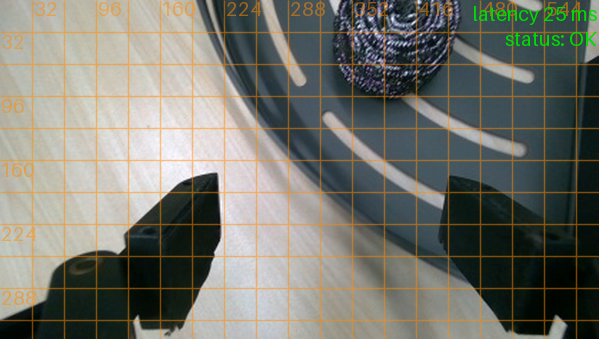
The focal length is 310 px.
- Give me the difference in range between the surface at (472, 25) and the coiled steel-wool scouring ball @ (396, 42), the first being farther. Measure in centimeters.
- 3.3 centimeters
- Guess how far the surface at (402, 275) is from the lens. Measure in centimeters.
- 16.5 centimeters
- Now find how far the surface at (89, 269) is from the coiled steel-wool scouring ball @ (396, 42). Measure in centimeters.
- 13.9 centimeters
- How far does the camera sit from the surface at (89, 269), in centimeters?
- 6.1 centimeters
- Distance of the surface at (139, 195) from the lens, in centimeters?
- 18.9 centimeters
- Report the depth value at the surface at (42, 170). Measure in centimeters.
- 20.0 centimeters
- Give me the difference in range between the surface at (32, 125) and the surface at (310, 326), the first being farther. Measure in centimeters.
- 3.5 centimeters
